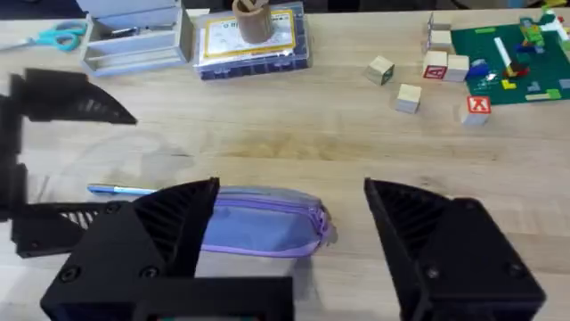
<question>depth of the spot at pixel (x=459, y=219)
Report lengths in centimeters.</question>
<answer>Maybe 12.9 cm.</answer>
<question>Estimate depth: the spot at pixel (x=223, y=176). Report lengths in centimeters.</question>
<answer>Roughly 48.6 cm.</answer>
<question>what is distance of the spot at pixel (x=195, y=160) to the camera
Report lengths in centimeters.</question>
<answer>That's 50.3 cm.</answer>
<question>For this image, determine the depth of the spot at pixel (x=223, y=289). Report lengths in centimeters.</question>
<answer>Approximately 9.6 cm.</answer>
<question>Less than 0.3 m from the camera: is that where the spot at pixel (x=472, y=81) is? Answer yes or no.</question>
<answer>No</answer>
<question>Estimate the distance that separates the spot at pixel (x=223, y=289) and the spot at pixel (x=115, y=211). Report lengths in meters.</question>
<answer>I'd say 0.070 m.</answer>
